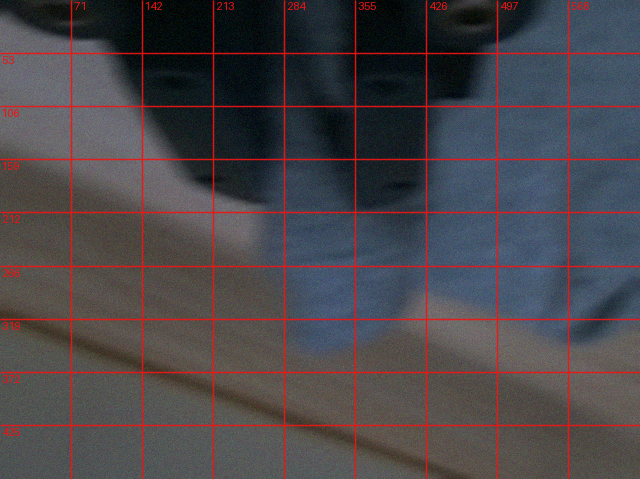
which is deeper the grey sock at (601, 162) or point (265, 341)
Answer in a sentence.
Point (265, 341), it's more distant.
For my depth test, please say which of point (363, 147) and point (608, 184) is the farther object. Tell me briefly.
Looks like point (608, 184).
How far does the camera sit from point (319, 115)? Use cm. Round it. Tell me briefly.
10 cm from the camera.
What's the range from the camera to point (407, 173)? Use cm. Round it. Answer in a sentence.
It's 9 cm away.
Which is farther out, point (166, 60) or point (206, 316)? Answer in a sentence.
I think point (206, 316).
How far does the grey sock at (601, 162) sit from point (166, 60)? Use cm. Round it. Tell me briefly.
12 cm
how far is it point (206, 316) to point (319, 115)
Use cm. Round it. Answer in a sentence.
That's roughly 11 cm.
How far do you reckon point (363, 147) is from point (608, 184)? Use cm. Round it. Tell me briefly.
Looks like 10 cm.
